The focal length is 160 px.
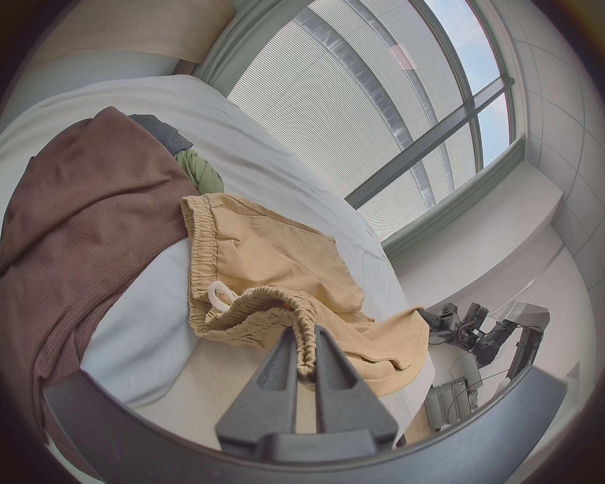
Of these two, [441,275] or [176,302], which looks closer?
[176,302]

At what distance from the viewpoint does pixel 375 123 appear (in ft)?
3.297

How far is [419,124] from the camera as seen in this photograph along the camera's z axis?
982 millimetres

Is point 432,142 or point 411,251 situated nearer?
point 432,142

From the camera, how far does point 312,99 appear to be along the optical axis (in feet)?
2.823

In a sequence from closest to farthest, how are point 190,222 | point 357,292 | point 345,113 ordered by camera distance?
point 190,222 < point 357,292 < point 345,113

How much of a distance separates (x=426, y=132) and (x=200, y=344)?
1.832 metres

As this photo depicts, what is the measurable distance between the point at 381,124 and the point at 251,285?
143.3cm

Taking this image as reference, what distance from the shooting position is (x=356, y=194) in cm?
148.3

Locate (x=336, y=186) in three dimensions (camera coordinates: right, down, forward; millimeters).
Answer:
(311, -522, 1430)

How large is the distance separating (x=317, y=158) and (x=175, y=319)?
4.373ft

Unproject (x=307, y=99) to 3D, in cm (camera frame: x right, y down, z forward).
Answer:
(3.3, -94.9, 85.7)

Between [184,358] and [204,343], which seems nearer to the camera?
[184,358]

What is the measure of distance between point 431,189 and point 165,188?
6.602 feet

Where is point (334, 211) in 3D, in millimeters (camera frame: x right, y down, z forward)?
(167, -164, 832)

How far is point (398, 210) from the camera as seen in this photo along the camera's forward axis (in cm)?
157.5

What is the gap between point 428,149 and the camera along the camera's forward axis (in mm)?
1050

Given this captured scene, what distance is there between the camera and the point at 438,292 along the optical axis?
1.513 metres

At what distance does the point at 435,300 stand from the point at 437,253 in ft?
1.832

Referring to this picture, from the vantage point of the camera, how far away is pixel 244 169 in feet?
1.316

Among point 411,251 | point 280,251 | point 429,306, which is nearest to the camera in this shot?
point 280,251

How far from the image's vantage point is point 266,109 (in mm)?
877

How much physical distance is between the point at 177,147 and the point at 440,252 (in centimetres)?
236.3
